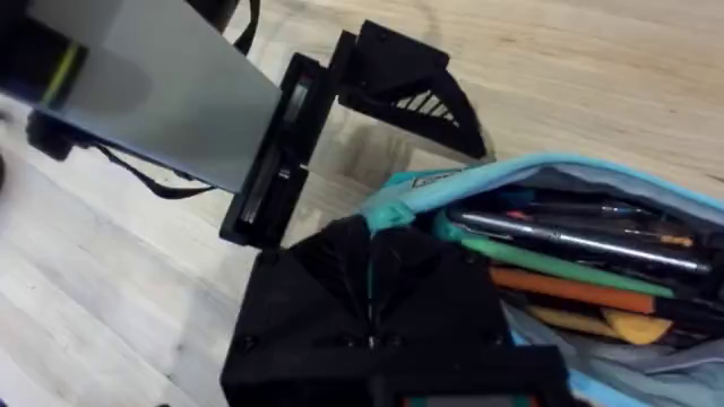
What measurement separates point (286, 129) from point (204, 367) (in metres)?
0.256

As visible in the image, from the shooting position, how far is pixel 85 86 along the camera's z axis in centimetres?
12.3

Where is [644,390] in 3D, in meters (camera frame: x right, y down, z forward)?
(0.145, 0.101, 0.216)

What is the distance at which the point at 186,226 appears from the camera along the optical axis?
39.2cm

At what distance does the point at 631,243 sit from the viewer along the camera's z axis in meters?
0.219

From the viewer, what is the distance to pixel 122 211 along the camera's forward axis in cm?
42.3

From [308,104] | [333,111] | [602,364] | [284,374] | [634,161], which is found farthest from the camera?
[333,111]

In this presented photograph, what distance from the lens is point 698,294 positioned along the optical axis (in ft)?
0.701

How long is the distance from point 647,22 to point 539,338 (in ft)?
0.756

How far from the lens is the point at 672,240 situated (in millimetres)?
216

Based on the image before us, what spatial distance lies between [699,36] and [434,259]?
26.9 cm

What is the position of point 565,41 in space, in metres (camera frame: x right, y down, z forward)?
(0.145, -0.115, 0.303)

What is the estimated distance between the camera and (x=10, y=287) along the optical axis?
1.508 ft

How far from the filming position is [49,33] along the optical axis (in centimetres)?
11.1

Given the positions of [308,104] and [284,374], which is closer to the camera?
[284,374]

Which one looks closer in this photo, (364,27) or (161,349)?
(364,27)

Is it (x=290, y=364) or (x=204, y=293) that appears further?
(x=204, y=293)

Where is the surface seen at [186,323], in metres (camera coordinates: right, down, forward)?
(-0.163, 0.114, 0.371)

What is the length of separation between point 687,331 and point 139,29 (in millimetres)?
288

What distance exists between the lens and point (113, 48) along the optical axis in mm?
126

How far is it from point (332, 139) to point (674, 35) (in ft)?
0.843

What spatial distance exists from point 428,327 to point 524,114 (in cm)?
23.2

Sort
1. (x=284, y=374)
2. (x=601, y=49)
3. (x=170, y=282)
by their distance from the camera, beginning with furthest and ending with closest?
(x=170, y=282), (x=601, y=49), (x=284, y=374)
